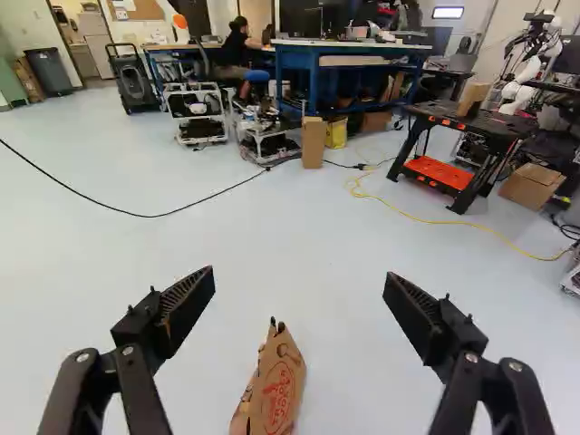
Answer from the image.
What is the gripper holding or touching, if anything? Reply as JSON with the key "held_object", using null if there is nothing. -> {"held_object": null}
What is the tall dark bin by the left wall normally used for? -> Holding trash or recycling
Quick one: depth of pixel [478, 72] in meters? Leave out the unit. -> 4.02
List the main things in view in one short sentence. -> There is a brown paper bag, two black gripper fingers, black and yellow cables, workbenches, cardboard boxes, a seated person, a bin and a robot arm on a pale floor.
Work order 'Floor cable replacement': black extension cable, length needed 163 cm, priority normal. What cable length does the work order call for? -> 163 cm
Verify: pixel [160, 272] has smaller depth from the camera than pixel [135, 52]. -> yes
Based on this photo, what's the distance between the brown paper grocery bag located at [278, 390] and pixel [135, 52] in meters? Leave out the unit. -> 4.25
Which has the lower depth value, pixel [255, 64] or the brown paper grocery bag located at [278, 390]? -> brown paper grocery bag located at [278, 390]
